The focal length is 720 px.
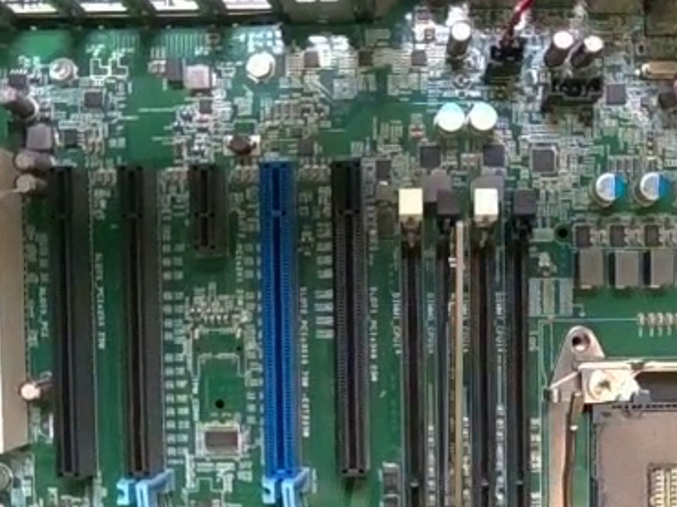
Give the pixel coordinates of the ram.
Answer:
(456, 423)

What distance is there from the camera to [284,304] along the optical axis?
0.687 feet

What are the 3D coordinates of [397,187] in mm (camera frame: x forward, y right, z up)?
(217, 18, 19)

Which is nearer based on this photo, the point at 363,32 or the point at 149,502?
the point at 149,502

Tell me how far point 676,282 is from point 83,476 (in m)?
0.183

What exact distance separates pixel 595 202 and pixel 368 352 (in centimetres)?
8.0

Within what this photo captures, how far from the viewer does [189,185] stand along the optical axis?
0.215 meters

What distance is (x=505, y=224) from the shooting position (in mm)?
211

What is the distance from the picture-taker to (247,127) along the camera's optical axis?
0.730 ft

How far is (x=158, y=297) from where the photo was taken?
0.720ft

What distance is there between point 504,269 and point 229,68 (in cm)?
10.2

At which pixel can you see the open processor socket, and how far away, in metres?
(670, 496), 0.201 metres

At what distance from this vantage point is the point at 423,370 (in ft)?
0.688

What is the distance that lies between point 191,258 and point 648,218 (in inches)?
5.40

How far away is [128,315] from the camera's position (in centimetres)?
21.8

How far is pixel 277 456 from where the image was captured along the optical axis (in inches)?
8.12

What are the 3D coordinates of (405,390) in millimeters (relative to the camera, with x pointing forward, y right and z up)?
(210, 20, -41)
